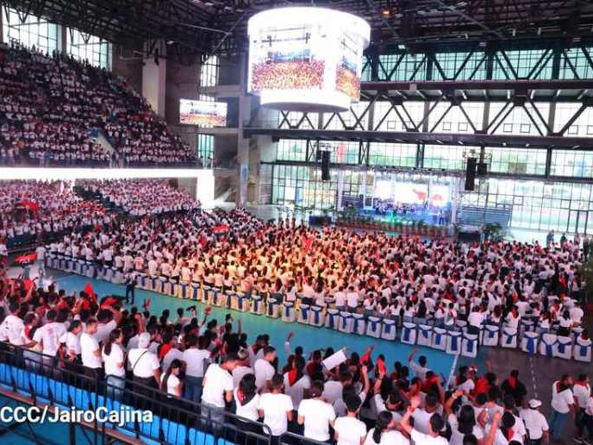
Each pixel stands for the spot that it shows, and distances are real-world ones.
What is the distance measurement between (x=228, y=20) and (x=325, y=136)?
33.7 ft

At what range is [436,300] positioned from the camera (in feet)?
44.4

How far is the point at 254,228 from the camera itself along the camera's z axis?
2415cm

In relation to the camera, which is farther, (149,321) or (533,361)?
(533,361)

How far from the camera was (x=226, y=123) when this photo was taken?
126 ft

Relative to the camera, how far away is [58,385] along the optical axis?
262 inches

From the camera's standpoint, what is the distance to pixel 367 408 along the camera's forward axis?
6860 millimetres

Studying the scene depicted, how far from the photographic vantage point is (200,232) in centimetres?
2078

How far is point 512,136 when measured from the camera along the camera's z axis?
27.5 metres

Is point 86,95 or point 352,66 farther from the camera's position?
point 86,95

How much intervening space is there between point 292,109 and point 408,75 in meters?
20.7

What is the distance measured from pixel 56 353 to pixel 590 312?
1595cm

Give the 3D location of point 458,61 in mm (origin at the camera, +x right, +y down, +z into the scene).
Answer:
(10837, -10721, 32125)

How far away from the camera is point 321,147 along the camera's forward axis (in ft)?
127

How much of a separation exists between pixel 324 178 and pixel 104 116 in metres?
15.3

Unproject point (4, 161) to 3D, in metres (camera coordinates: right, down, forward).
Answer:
(-12.65, -2.64, 21.12)

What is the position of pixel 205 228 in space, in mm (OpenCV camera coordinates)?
(-4193, 298, 22363)

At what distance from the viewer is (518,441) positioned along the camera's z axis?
5.57 meters

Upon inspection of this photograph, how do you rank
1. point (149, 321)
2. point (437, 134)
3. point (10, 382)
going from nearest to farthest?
point (10, 382), point (149, 321), point (437, 134)

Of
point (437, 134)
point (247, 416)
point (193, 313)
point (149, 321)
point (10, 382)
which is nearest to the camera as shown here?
point (247, 416)

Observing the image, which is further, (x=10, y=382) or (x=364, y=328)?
(x=364, y=328)

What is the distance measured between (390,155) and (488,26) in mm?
13074

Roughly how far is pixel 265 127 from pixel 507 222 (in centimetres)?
1961
